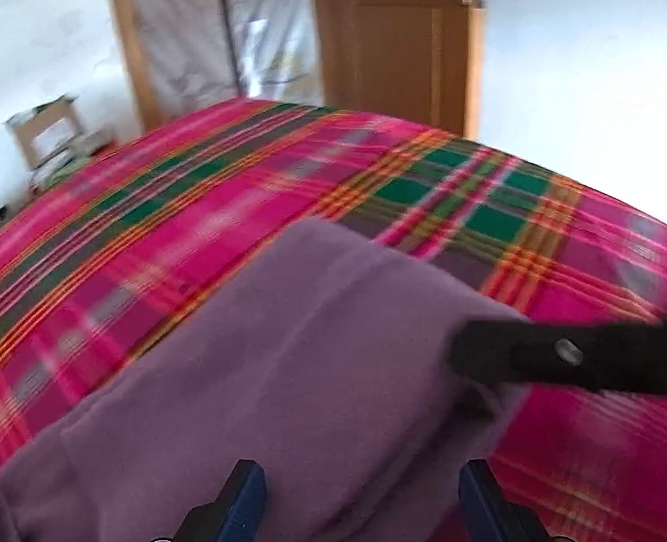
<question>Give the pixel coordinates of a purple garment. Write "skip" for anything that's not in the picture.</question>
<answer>(262, 383)</answer>
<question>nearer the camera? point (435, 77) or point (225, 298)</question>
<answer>Point (225, 298).</answer>
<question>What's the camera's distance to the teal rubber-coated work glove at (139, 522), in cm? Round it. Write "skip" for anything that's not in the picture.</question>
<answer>skip</answer>
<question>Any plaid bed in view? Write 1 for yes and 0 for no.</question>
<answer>1</answer>
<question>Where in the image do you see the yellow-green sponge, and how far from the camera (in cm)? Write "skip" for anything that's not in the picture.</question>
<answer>skip</answer>
